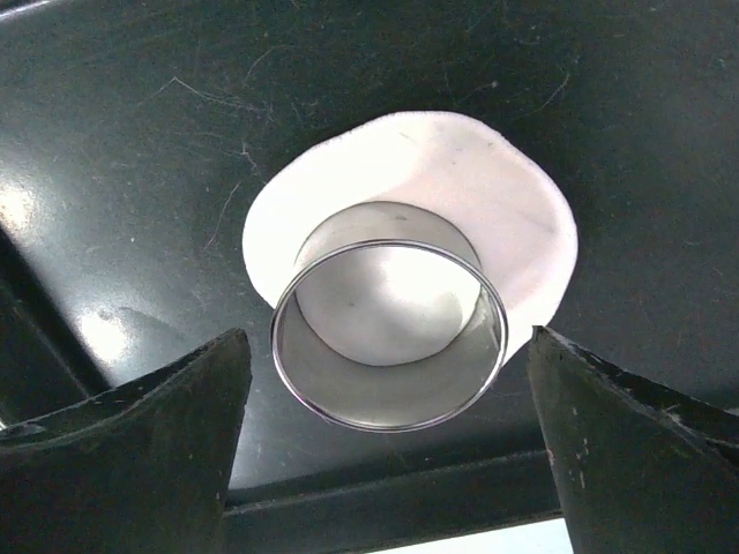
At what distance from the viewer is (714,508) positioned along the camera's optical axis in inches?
2.44

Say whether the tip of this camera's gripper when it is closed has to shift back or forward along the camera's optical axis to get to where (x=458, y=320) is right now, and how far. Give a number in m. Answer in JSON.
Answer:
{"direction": "forward", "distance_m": 0.027}

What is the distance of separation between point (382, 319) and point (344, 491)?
103mm

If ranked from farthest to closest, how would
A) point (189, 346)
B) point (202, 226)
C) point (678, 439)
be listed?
point (189, 346) → point (202, 226) → point (678, 439)

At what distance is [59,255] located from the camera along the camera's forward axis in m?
0.173

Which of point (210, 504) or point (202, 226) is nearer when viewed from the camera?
point (210, 504)

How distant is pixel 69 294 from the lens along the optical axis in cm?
18.1

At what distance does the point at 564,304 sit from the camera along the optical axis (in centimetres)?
18.1

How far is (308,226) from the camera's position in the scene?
0.162m

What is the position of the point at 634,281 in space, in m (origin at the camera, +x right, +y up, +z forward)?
(0.096, -0.002, 0.176)

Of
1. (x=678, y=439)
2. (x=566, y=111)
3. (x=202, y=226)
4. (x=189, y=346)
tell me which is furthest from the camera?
(x=189, y=346)

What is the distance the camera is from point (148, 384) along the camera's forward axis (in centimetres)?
10.0

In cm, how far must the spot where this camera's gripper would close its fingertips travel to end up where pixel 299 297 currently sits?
3.7

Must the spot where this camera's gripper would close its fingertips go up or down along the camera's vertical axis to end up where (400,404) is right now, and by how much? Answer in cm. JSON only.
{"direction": "down", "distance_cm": 2.5}

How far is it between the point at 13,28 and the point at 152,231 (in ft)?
0.215

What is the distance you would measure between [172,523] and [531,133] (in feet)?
0.454

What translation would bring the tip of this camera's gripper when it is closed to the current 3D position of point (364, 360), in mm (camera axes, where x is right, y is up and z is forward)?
(-8, -13, 33)

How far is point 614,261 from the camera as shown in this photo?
0.172 metres

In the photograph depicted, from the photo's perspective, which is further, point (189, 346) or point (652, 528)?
point (189, 346)

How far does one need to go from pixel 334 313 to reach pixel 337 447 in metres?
0.078

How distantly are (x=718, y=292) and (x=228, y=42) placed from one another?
0.188 m

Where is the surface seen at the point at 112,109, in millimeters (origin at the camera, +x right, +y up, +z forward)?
(-76, 50, 149)

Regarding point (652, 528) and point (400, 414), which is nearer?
point (652, 528)

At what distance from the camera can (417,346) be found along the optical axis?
181mm

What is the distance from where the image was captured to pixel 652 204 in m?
0.161

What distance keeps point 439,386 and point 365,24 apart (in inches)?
4.48

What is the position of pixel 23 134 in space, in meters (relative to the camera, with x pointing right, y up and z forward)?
(-0.104, 0.043, 0.153)
